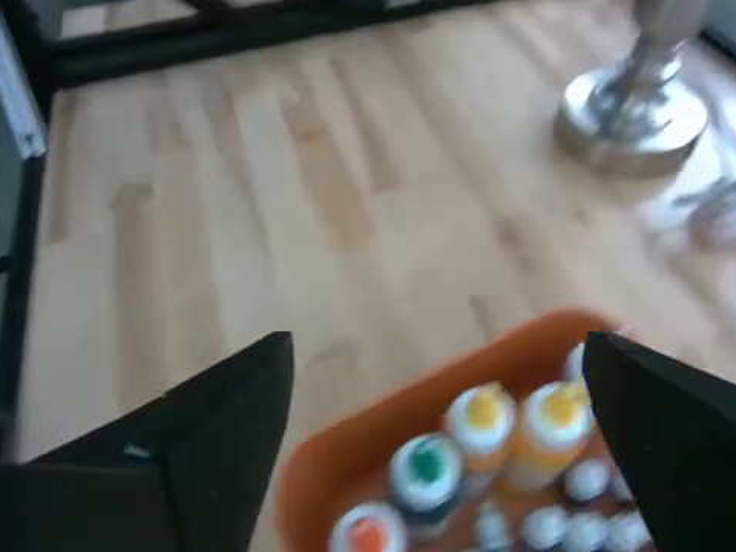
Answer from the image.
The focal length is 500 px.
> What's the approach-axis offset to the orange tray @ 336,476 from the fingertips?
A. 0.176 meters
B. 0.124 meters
B
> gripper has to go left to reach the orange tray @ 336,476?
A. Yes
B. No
A
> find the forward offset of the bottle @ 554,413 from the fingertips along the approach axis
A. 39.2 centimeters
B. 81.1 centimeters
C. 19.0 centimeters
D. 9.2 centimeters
D
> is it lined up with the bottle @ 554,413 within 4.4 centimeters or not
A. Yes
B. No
B
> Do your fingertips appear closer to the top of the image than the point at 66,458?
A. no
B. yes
B
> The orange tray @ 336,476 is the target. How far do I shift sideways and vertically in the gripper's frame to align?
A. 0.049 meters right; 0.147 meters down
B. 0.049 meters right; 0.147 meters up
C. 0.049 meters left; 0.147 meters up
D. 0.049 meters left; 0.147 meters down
D
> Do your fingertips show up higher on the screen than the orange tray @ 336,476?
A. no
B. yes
B
